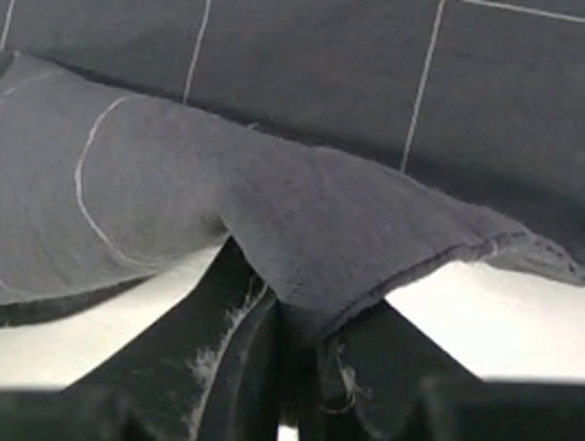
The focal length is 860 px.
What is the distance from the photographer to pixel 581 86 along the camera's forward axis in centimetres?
28.1

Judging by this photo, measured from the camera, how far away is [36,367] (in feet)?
1.15

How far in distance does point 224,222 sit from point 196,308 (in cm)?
3.7

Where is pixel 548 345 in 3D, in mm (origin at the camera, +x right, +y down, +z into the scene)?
(85, 41, 288)

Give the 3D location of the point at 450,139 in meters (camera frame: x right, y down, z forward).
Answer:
(0.054, -0.028, 0.295)

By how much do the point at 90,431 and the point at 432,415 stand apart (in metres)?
0.01

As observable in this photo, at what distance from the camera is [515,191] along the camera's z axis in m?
0.29

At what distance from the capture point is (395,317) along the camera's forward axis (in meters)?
0.10

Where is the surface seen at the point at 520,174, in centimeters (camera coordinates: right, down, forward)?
(7.7, -1.6, 28.8)

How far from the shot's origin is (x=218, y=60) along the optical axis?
32.1cm

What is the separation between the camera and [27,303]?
35.1cm

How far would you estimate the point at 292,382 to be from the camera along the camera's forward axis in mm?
99

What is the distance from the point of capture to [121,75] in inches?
13.17

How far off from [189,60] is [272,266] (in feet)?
0.73

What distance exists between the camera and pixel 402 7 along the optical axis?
29.9 centimetres
